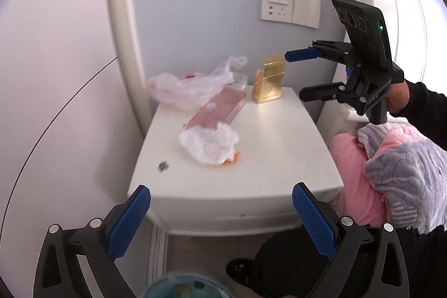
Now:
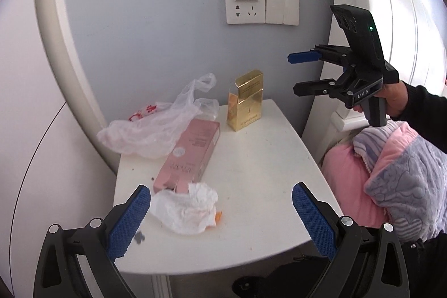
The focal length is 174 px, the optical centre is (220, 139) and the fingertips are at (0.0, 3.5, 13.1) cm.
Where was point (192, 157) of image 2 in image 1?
[221, 111]
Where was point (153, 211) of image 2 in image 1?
[183, 141]
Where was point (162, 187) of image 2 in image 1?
[195, 124]
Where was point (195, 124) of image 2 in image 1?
[226, 91]
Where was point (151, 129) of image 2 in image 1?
[192, 85]
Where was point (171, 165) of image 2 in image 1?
[203, 113]
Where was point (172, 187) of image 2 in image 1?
[202, 127]
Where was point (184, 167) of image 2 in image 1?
[214, 116]
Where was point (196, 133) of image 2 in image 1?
[226, 97]
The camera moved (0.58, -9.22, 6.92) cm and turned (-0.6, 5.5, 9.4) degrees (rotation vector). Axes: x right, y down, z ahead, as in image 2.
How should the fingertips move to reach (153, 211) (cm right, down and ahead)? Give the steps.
Match in image 1: (183, 141)
Lens distortion: too large to triangulate
Depth by eye ≈ 22.6 cm
Right of the camera ≈ -9.8 cm
Down from the camera ≈ 10.7 cm
From the fingertips = (right, down, depth) − fingertips = (-9.8, 10.7, 22.6) − (0.0, 3.5, 13.1) = (-9.8, 7.2, 9.5) cm
Between the fingers? no
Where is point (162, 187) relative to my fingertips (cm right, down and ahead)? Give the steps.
Match in image 1: (195, 124)
Lens distortion: small
Corrected for the turn = (195, 124) rotated by (0.6, -5.5, -9.4) degrees = (175, 128)
Disparity in y = 128 − 187 = -59 px
Pixels from centre = 128 − 139 = -11 px
Depth = (focal length × move down − pixels from centre × move ahead) ÷ disparity = (174 × (-9.22) − (-11) × 6.92) ÷ (-59) = (-1604.28 − (-76.12)) ÷ (-59) = -1528.16 ÷ (-59) = 25.9 cm
Right of the camera ≈ -9.3 cm
Down from the camera ≈ 7.7 cm
From the fingertips = (right, down, depth) − fingertips = (-9.3, 7.7, 25.9) − (0.0, 3.5, 13.1) = (-9.3, 4.2, 12.8) cm
Between the fingers? no
